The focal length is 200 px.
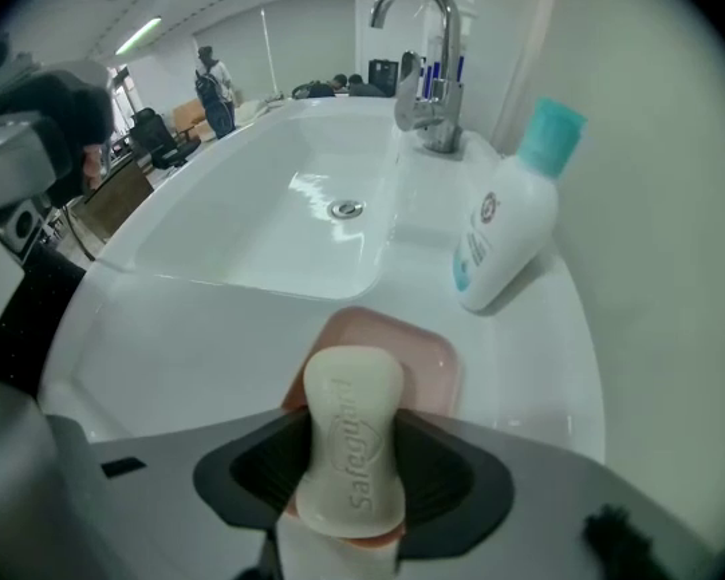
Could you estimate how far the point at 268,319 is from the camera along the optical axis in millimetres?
134

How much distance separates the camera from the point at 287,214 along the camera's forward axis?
41.7 centimetres

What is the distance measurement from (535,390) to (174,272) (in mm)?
441

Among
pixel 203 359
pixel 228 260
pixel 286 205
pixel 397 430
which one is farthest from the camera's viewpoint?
pixel 286 205

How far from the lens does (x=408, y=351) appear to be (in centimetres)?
11.9

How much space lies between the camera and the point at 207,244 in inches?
12.00

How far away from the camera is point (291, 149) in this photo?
495mm

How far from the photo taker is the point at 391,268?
163 millimetres

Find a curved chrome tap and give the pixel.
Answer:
[452, 43]

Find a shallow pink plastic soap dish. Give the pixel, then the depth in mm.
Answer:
(445, 363), 114 mm

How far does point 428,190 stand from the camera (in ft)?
0.690

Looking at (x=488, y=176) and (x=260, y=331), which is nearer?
(x=260, y=331)

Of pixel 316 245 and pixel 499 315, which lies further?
pixel 316 245

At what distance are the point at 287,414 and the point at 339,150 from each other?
2.237ft

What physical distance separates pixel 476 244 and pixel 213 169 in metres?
0.466

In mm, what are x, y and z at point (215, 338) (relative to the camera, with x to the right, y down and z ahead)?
(-106, 33, 123)

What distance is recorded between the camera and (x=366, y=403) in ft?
0.292

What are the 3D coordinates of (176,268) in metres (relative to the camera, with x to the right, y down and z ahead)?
(-0.301, -0.041, 0.258)

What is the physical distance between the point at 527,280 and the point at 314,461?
0.514 feet

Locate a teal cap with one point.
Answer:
[551, 137]
